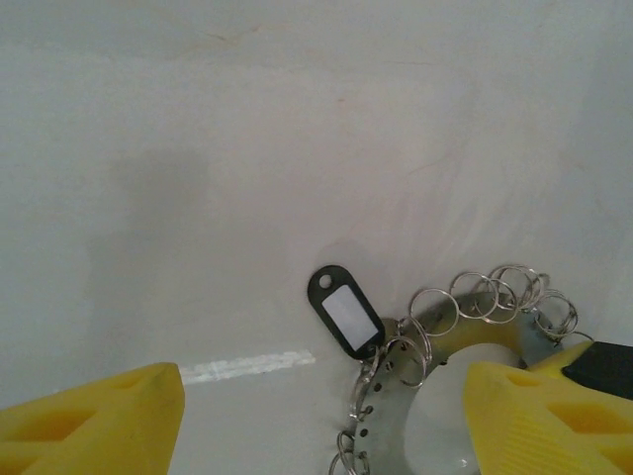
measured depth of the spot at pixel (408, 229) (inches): 7
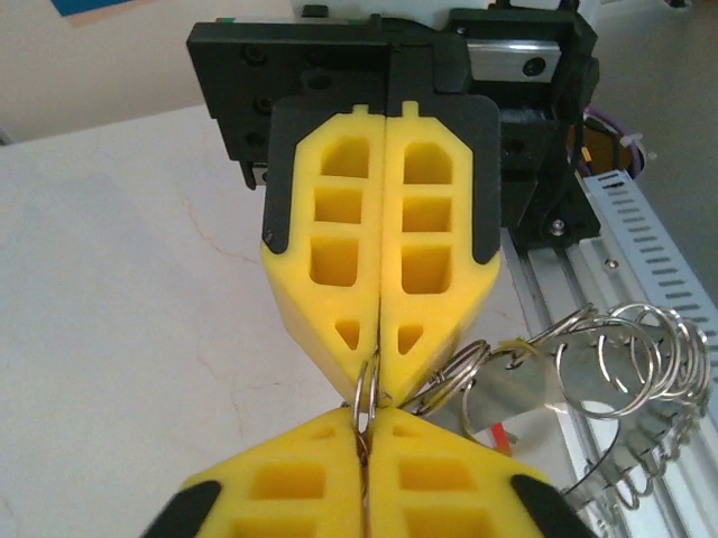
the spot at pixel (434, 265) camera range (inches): 4
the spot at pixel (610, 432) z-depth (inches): 11
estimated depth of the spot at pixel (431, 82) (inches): 4
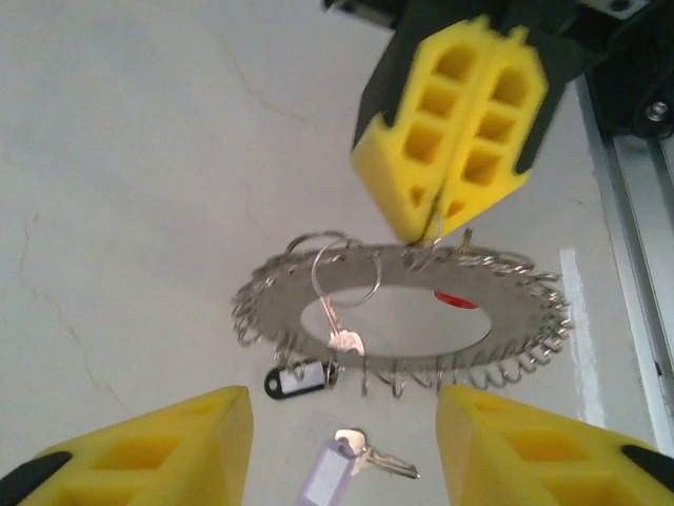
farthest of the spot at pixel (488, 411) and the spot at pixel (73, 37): spot at pixel (73, 37)
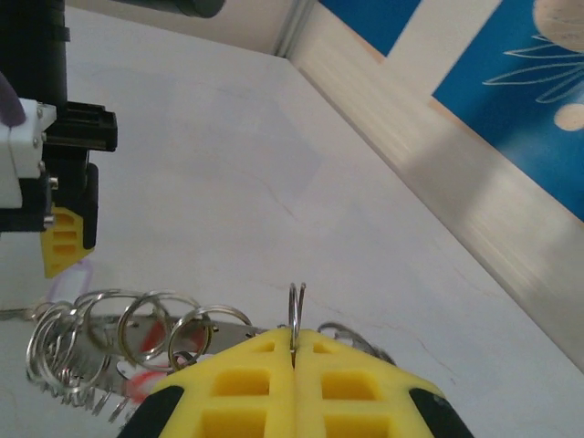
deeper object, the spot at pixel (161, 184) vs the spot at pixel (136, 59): spot at pixel (136, 59)
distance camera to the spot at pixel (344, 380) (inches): 3
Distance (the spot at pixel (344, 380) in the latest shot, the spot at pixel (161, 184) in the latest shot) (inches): 13
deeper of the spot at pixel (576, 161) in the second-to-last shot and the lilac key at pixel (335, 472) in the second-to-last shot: spot at pixel (576, 161) in the second-to-last shot
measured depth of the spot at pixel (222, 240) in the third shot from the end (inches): 18
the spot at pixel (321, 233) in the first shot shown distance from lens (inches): 7
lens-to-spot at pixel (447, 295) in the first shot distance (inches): 8
